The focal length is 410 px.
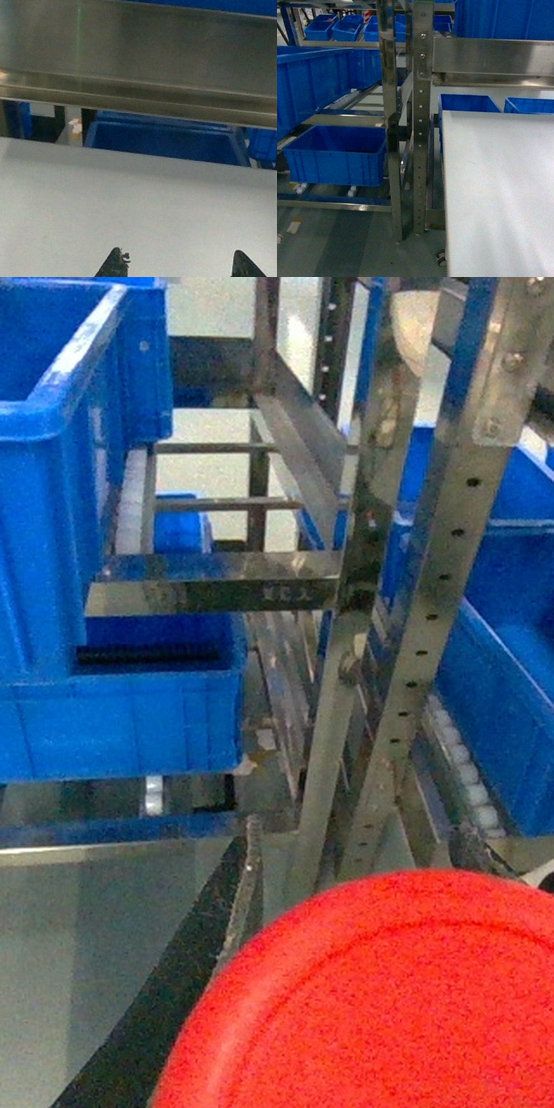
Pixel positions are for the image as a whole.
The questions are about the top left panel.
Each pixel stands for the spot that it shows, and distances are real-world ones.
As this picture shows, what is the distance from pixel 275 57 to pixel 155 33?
10.0cm

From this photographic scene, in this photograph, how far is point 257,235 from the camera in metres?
0.39

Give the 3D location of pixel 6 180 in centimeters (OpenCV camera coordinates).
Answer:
(-13.6, 4.4, 42.3)

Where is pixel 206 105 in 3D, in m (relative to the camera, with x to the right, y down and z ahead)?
(0.063, -0.030, 0.389)

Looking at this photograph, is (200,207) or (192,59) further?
(200,207)

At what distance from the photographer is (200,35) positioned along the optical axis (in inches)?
13.35

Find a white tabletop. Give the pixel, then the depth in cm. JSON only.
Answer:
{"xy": [112, 204], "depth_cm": 40.7}

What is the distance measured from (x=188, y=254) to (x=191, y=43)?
0.600 feet

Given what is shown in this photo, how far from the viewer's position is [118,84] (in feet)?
1.25

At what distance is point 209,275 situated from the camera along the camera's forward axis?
0.35 meters

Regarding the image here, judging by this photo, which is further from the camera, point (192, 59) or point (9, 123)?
point (9, 123)

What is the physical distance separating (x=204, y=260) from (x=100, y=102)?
175 millimetres

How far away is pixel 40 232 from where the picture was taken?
373 mm

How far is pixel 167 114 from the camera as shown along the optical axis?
39.0cm

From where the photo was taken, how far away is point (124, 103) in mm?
388

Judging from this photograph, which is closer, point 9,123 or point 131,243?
point 131,243

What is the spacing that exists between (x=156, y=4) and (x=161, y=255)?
0.21m

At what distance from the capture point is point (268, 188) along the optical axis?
441mm
